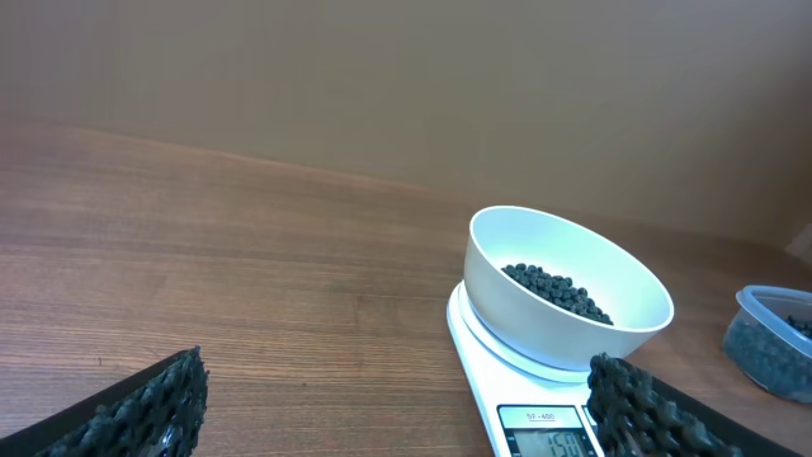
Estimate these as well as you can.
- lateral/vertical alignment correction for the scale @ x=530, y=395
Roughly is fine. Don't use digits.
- right nine centimetres, down seventeen centimetres
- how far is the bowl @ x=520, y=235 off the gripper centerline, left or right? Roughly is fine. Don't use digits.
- right eleven centimetres
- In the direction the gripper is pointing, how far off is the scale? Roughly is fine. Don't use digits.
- fifteen centimetres
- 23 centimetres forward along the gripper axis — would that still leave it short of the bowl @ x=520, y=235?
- yes
